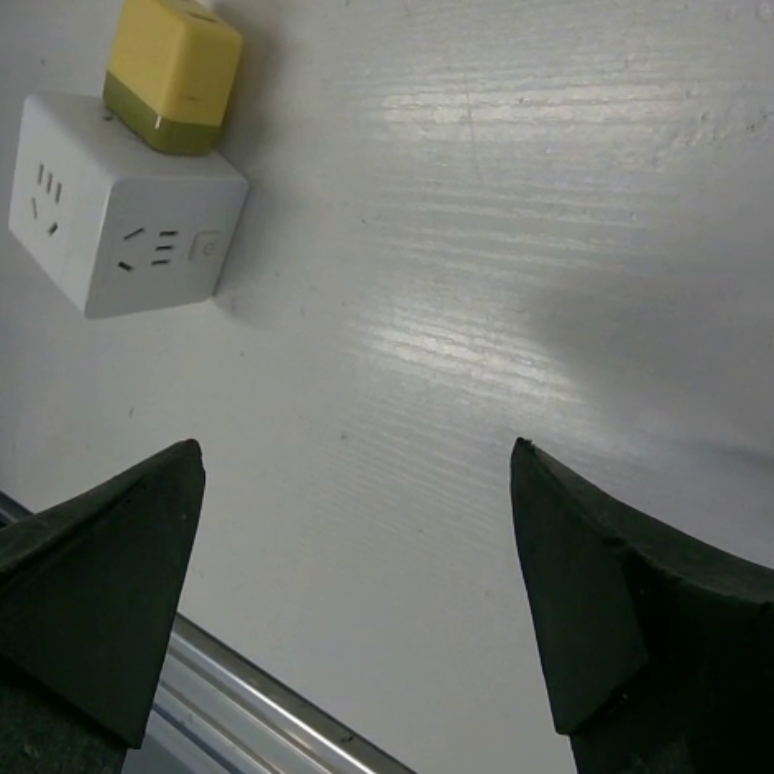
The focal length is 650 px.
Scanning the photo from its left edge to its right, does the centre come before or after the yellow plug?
After
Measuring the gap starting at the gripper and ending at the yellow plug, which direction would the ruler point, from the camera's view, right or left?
Left
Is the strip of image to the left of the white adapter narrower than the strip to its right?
Yes
